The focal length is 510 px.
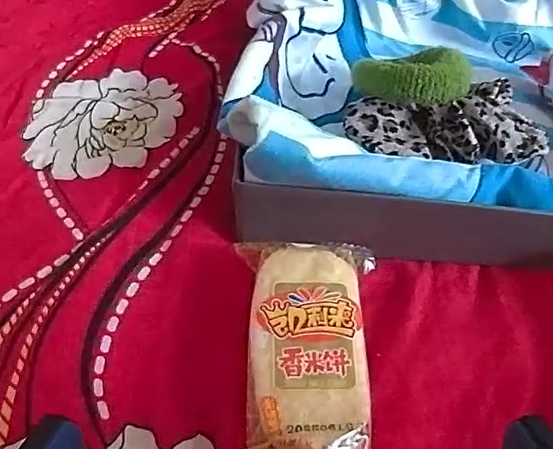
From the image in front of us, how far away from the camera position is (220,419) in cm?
16.8

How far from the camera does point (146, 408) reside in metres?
0.168

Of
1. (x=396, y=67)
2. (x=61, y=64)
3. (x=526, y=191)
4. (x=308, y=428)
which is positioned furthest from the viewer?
(x=61, y=64)

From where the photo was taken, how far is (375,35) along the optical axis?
0.347 metres

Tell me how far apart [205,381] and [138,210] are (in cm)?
8.6

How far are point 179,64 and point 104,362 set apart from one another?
0.650ft

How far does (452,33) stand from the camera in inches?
13.67

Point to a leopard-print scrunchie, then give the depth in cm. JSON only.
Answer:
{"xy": [437, 126], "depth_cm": 24.5}

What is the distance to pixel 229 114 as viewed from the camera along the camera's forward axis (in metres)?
0.197

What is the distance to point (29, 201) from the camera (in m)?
0.219

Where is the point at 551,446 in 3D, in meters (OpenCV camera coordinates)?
(0.057, 0.045, 0.086)

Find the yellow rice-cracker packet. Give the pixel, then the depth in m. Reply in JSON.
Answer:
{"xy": [308, 356], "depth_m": 0.163}

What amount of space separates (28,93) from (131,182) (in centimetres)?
10.1

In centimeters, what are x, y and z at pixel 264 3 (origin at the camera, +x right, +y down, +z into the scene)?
(-0.8, -13.2, 28.2)

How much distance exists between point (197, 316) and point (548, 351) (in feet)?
0.478

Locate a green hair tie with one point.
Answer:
[410,72]

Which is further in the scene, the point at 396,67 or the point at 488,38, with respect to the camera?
the point at 488,38

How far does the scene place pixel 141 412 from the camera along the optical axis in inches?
6.56

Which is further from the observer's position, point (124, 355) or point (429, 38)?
point (429, 38)

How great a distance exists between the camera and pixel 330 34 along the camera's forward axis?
1.109 ft
